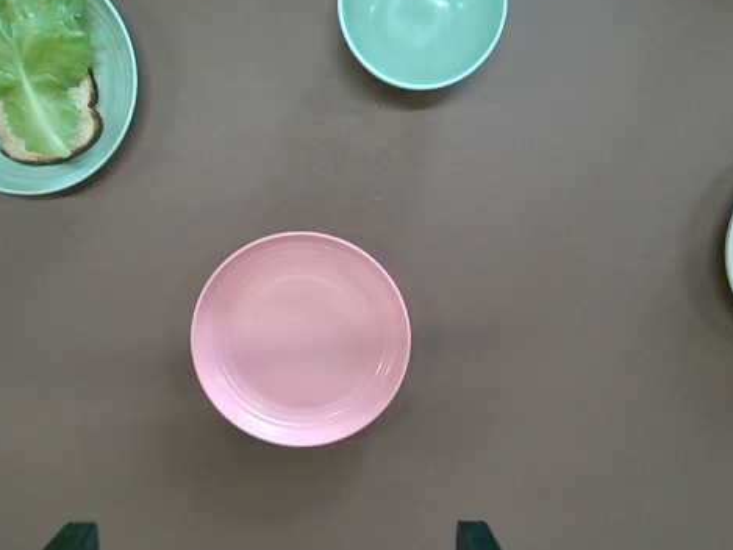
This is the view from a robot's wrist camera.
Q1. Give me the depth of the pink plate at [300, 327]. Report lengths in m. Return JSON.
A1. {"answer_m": 0.568}

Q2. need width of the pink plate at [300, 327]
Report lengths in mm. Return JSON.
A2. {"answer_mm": 198}

